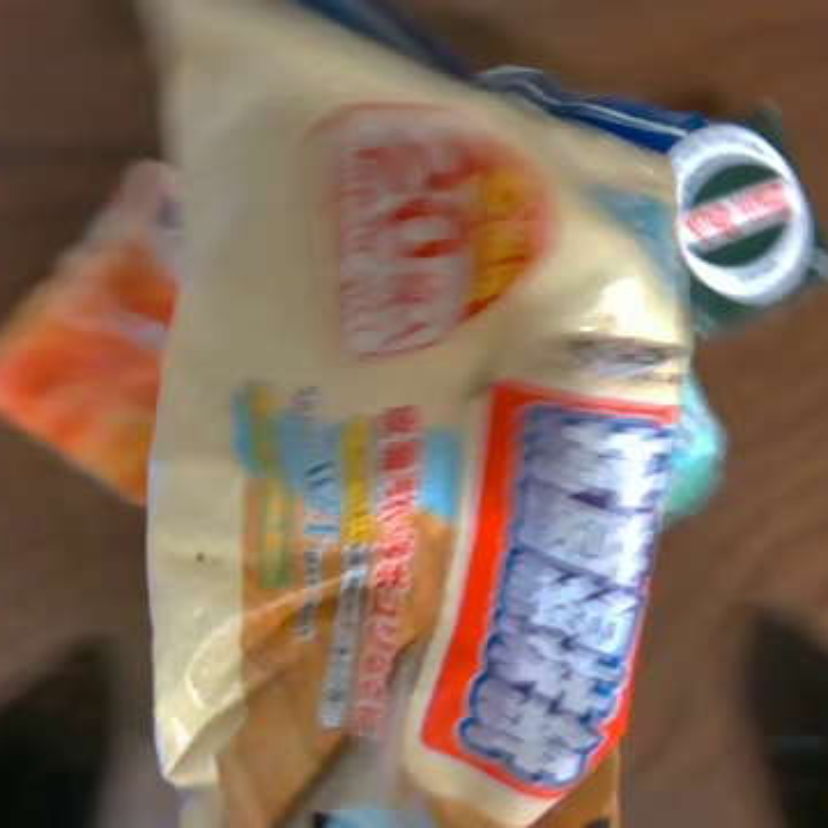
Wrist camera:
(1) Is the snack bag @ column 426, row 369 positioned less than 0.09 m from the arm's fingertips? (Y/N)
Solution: Y.
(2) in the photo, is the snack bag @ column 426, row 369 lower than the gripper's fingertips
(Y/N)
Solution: N.
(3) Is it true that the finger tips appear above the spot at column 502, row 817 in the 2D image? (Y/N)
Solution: Y.
